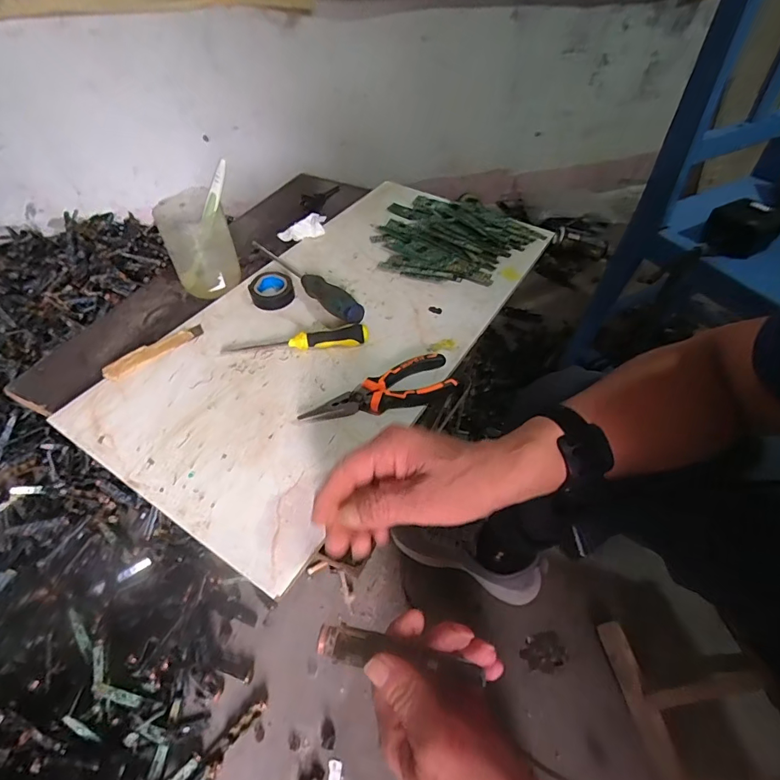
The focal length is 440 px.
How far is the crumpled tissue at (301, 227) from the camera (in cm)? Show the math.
Edge pixels: (283, 242), (325, 216)
Physical size across the line of sight ≈ 7.1 cm
Size in the image = √((325 - 283)² + (242 - 216)²) = 49 px
Distance from the camera = focal length × physical size / size in the image = 440 × 7.1 / 49 = 63.8 cm
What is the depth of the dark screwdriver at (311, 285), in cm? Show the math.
Edge pixels: (254, 241), (354, 323)
Physical size across the line of sight ≈ 16.3 cm
Size in the image = √((354 - 254)² + (323 - 241)²) = 129 px
Distance from the camera = focal length × physical size / size in the image = 440 × 16.3 / 129 = 55.6 cm
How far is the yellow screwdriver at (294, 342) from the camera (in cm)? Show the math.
Edge pixels: (220, 350), (368, 333)
Physical size across the line of sight ≈ 16.6 cm
Size in the image = √((368 - 220)² + (350 - 333)²) = 149 px
Distance from the camera = focal length × physical size / size in the image = 440 × 16.6 / 149 = 49.0 cm
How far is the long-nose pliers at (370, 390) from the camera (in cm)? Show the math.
Edge pixels: (298, 420), (444, 356)
Physical size across the line of sight ≈ 16.2 cm
Size in the image = √((444 - 298)² + (420 - 356)²) = 159 px
Distance from the camera = focal length × physical size / size in the image = 440 × 16.2 / 159 = 44.8 cm
